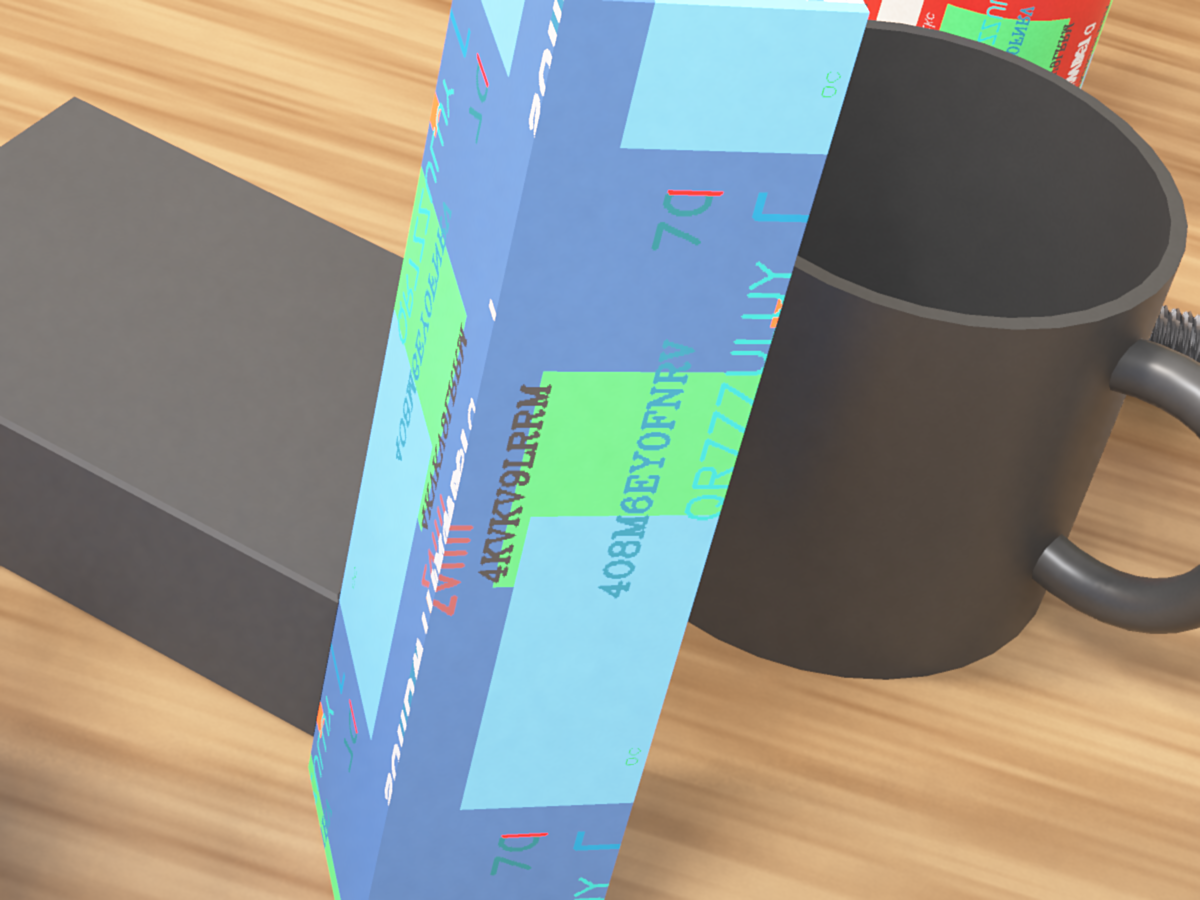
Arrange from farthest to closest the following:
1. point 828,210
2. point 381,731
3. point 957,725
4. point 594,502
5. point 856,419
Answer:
point 828,210
point 957,725
point 856,419
point 381,731
point 594,502

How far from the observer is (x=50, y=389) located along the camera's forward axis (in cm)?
47.3

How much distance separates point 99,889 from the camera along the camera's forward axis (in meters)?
0.436

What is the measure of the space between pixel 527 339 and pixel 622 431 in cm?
2.2

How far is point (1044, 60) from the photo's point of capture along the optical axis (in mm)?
606

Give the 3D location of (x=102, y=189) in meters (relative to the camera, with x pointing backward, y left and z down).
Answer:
(-0.518, 0.091, -0.048)

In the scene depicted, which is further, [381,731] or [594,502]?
[381,731]

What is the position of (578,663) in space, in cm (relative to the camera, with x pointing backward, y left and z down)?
(-39.5, 0.3, 3.0)

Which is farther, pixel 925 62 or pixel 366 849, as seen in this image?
pixel 925 62

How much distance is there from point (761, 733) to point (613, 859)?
0.232 feet

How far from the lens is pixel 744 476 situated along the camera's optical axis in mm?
485

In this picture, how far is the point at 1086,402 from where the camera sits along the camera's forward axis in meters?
0.478

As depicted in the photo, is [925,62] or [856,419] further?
[925,62]

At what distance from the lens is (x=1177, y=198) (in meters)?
0.496

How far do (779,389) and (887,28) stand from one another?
0.286 ft

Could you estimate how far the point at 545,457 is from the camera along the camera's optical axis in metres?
0.367

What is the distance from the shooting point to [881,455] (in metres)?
0.473

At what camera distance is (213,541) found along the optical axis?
455 millimetres

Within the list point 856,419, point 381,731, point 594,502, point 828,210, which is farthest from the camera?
point 828,210

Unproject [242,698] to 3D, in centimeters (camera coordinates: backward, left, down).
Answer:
(-47.3, 6.0, 4.2)

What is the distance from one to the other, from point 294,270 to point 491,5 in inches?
6.58

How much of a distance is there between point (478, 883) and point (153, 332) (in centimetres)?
12.4

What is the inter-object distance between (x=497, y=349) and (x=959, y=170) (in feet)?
0.675
